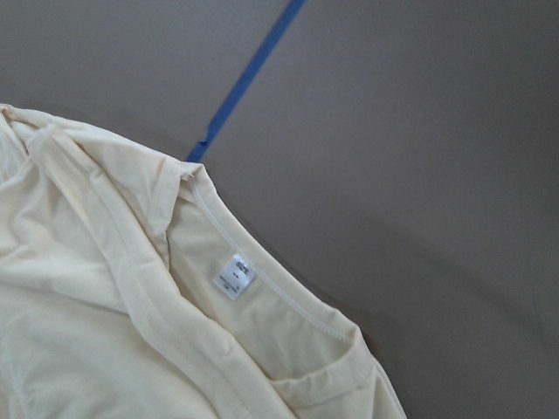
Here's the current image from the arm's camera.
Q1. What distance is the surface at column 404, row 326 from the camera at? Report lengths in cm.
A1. around 24.0 cm

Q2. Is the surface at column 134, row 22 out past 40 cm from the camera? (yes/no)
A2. no

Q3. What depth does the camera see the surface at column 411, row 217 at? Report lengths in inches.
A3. around 9.6 in

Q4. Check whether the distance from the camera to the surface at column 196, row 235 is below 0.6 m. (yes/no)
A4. yes

